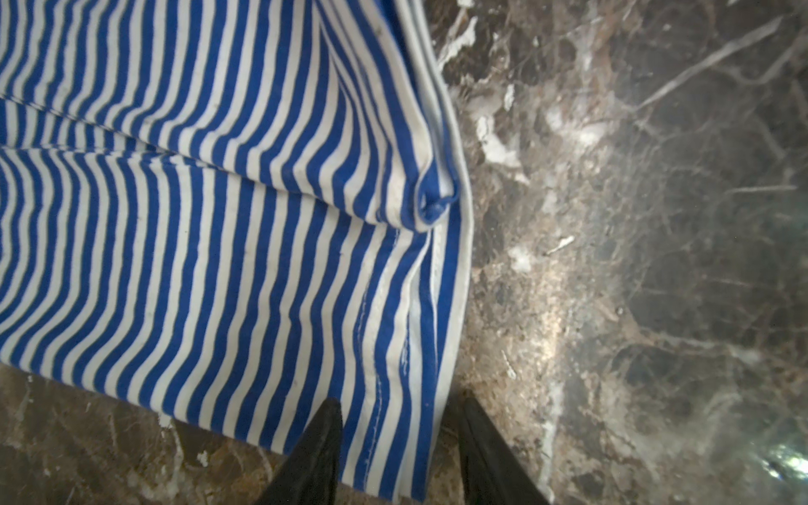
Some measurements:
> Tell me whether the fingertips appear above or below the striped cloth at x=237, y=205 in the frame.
below
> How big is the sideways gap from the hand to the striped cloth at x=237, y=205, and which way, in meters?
left by 0.061 m
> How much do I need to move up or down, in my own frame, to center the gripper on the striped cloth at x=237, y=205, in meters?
up by 0.055 m
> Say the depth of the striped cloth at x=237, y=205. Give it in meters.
0.106 m
